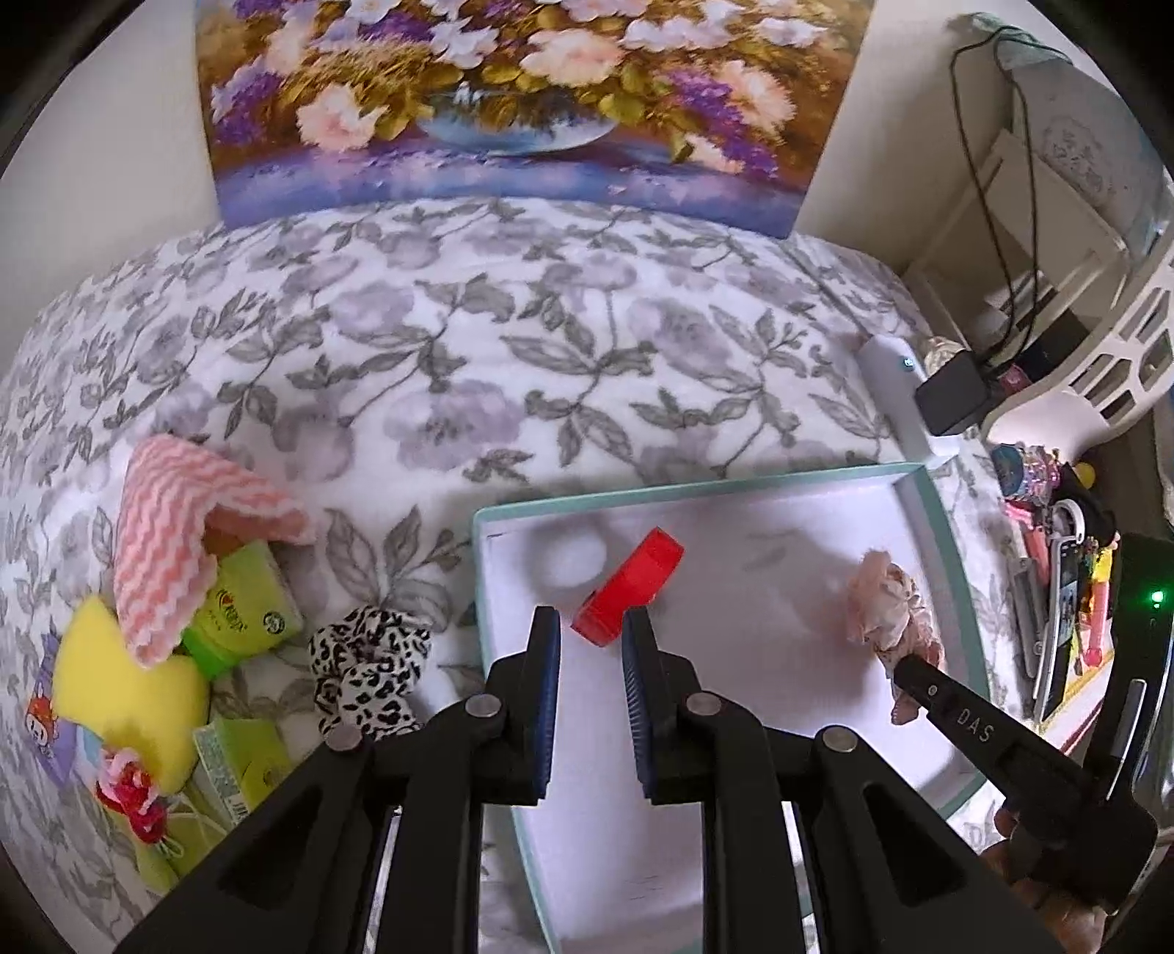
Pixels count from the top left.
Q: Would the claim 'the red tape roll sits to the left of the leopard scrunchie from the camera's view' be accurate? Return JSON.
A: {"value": "no"}
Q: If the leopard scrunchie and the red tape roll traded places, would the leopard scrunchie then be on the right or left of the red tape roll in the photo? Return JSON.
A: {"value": "right"}
